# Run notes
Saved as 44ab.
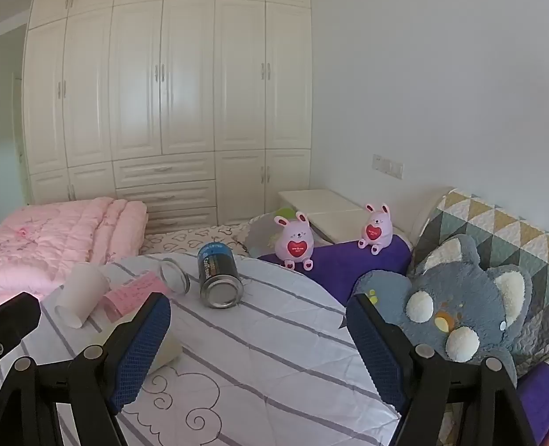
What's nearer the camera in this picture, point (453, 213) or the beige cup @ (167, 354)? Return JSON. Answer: {"result": "beige cup @ (167, 354)"}
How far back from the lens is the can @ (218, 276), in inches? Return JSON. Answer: {"result_in": 15}
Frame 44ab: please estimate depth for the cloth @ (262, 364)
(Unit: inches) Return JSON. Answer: {"result_in": 12}
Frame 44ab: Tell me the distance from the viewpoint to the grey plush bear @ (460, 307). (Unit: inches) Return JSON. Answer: {"result_in": 22}
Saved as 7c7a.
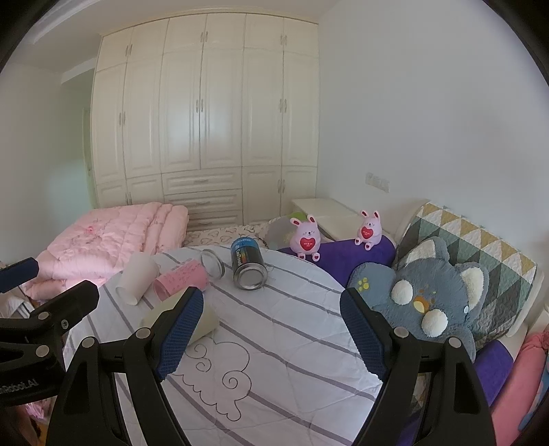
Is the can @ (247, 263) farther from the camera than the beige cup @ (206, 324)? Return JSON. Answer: {"result": true}
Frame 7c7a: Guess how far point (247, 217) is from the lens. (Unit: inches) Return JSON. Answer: {"result_in": 84}
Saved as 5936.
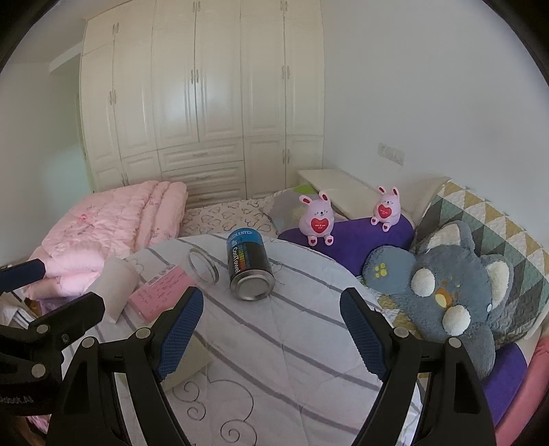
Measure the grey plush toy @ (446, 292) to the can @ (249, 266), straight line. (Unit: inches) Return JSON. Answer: {"result_in": 23}
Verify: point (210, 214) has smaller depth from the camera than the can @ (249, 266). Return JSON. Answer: {"result": false}
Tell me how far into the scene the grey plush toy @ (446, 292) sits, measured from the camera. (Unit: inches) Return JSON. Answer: {"result_in": 18}
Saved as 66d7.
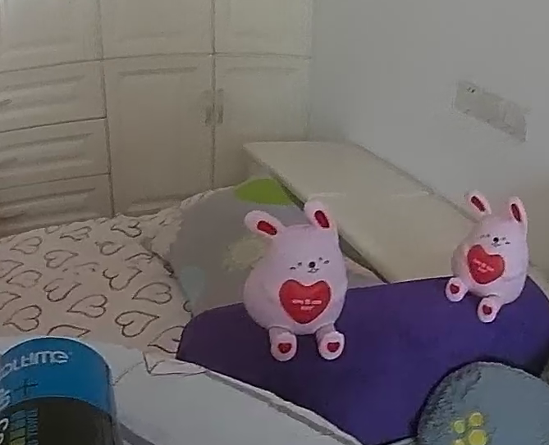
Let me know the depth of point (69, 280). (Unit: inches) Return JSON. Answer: {"result_in": 45}
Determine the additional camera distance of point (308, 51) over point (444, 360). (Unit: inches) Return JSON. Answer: {"result_in": 51}
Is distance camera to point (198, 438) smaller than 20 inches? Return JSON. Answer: {"result": true}
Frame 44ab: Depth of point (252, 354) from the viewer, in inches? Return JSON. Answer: {"result_in": 12}
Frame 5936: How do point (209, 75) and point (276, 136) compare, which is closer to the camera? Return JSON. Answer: {"result": "point (209, 75)"}
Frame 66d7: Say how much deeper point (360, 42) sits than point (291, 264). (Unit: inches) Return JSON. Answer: {"result_in": 43}
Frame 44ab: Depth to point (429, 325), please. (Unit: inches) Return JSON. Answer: {"result_in": 24}
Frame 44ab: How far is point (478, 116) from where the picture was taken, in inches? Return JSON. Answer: {"result_in": 30}
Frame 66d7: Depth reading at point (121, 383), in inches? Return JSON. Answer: {"result_in": 11}
